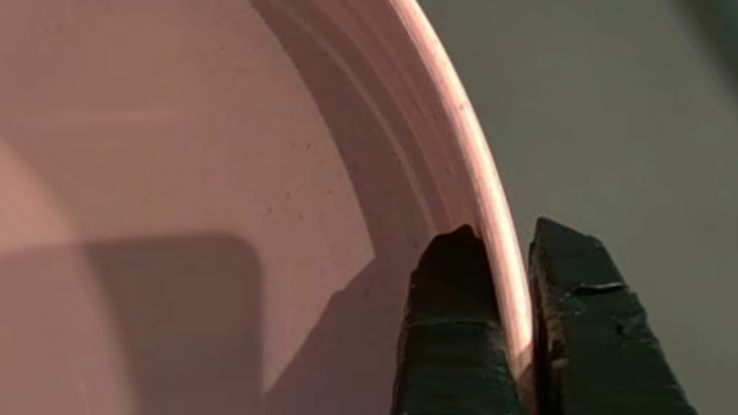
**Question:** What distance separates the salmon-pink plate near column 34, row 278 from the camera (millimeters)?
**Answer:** About 197 mm

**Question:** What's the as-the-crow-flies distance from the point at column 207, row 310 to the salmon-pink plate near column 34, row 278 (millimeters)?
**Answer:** About 43 mm

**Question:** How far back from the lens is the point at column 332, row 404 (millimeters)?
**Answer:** About 162 mm

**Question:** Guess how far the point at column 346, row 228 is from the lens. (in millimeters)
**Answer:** About 160 mm

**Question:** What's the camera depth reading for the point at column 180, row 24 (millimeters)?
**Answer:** About 172 mm

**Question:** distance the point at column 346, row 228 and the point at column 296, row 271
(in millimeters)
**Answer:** About 14 mm

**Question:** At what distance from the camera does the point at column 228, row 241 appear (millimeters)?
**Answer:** About 175 mm

